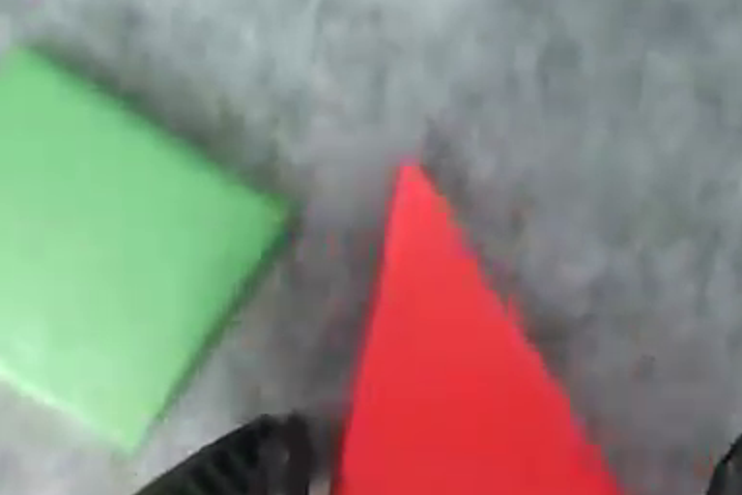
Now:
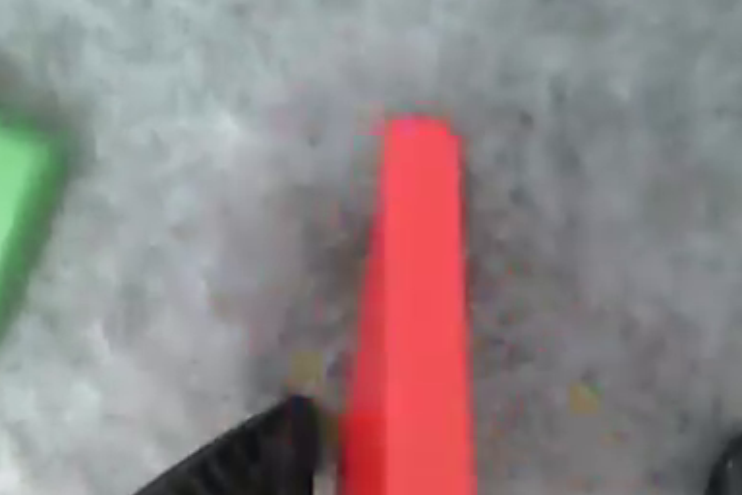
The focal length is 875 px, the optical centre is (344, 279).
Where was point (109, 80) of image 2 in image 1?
[331, 148]
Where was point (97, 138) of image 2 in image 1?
[309, 201]
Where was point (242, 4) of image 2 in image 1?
[473, 91]
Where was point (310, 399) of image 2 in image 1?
hidden
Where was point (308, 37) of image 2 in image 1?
[530, 129]
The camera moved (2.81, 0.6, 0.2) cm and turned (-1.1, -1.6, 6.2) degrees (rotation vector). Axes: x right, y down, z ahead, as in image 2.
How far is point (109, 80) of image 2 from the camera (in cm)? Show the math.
In image 1: (331, 148)
Lens distortion: small
With the camera's turn undone = (331, 148) rotated by (1.1, 1.6, -6.2) degrees = (340, 132)
Shift in x = 340 - 109 = 231 px
Pixels from centre = 340 - 344 = -4 px
Depth = (focal length · move right - pixels from centre · move ahead) / shift = (875 · 2.81 - (-4) · 0.2) / 231 = (2458.75 - (-0.8)) / 231 = 2459.55 / 231 = 10.6 cm
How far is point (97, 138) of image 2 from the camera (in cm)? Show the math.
In image 1: (309, 201)
Lens distortion: small
With the camera's turn undone = (309, 201) rotated by (1.1, 1.6, -6.2) degrees = (324, 187)
Shift in x = 324 - 97 = 227 px
Pixels from centre = 324 - 344 = -20 px
Depth = (focal length · move right - pixels from centre · move ahead) / shift = (875 · 2.81 - (-20) · 0.2) / 227 = (2458.75 - (-4)) / 227 = 2462.75 / 227 = 10.8 cm
